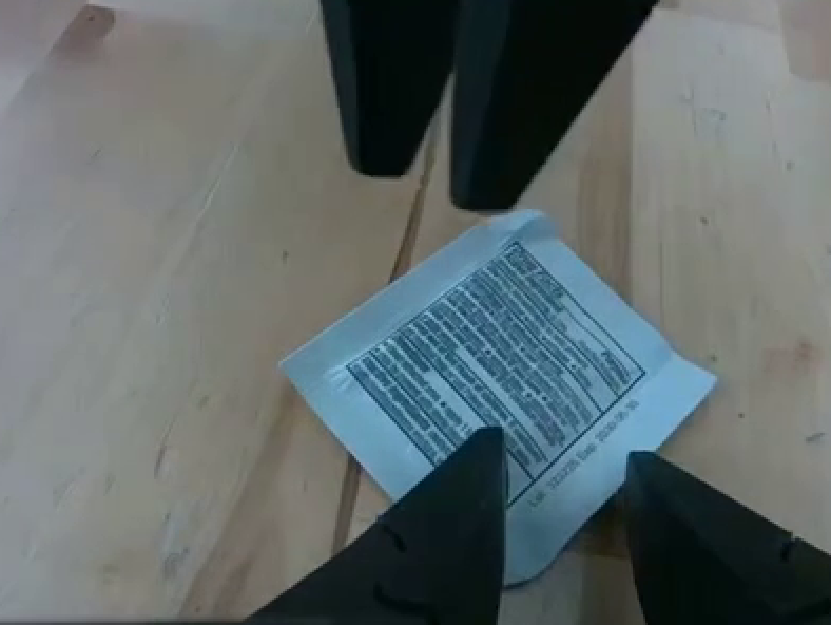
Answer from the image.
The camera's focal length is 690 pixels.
How far left/right must the TCP travel to sit in line with the small white packet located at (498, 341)?
1.0 cm left
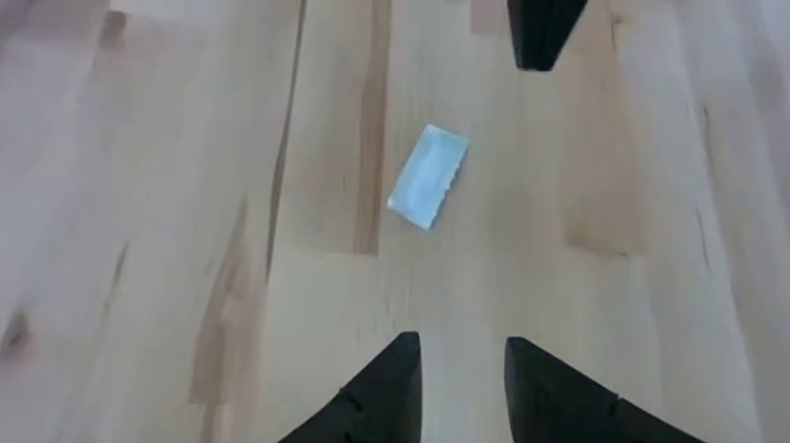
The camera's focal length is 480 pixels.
How far left/right must the TCP travel to sit in line with the small pale narrow packet?
0.7 cm left
